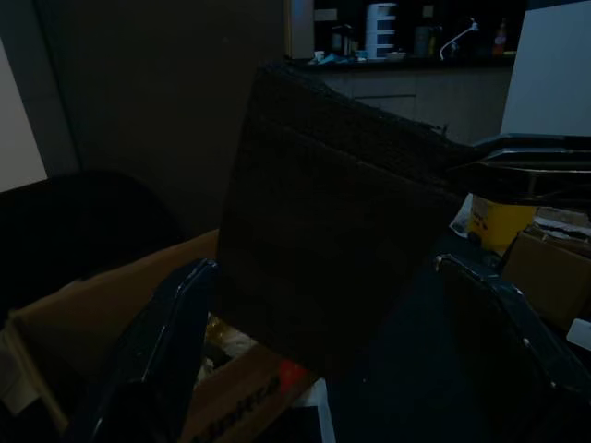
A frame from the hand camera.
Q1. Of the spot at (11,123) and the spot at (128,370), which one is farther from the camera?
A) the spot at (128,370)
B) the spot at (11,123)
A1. B

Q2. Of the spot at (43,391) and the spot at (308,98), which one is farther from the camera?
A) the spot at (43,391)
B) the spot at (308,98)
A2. A

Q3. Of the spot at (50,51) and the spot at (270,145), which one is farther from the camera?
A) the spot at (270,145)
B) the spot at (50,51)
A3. B

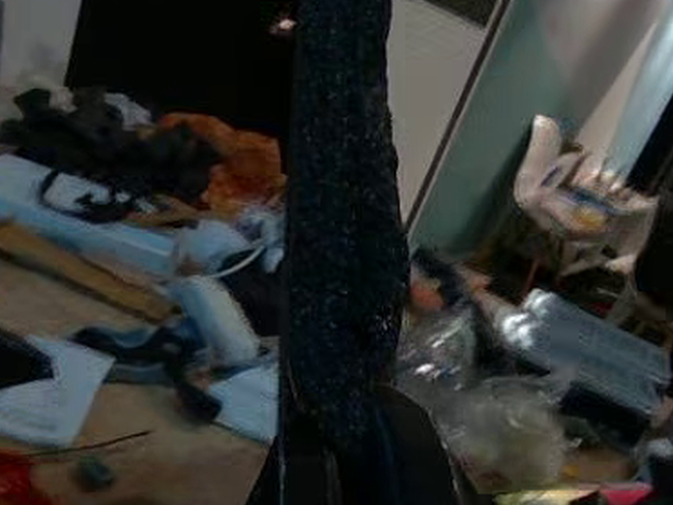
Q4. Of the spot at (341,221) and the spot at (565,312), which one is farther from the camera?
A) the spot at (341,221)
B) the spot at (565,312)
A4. B

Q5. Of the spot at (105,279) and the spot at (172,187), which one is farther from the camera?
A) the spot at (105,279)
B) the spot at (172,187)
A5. B

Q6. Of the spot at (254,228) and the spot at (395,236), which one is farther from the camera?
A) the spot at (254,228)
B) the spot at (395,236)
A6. A

